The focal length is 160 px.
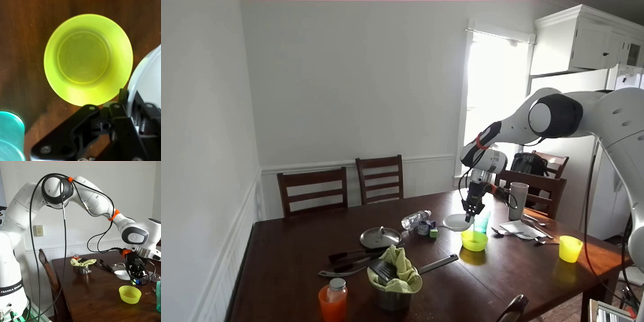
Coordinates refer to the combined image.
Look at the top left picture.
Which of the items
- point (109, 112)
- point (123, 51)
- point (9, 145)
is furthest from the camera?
point (123, 51)

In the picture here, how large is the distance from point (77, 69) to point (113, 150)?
0.184m

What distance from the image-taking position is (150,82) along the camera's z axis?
0.184 metres

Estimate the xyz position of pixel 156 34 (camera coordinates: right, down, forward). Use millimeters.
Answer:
(131, -80, 272)

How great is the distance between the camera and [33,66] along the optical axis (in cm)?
24.6

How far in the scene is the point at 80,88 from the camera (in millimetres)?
262

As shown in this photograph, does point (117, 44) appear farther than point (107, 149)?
Yes

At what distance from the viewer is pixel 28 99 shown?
0.846ft

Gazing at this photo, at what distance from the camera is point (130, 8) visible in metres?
0.252

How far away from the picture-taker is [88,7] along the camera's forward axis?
24.0 cm

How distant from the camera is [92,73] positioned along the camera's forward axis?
0.266m

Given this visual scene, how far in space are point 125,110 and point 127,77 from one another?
0.395ft

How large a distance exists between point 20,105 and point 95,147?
175mm

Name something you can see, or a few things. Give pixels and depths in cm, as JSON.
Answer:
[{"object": "lime-green bowl", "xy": [87, 60], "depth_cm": 25.9}]

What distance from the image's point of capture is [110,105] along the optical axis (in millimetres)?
128

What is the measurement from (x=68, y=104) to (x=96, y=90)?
0.054 meters

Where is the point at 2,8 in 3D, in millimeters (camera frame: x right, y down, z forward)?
(-98, -91, 220)

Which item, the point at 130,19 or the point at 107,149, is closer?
the point at 107,149
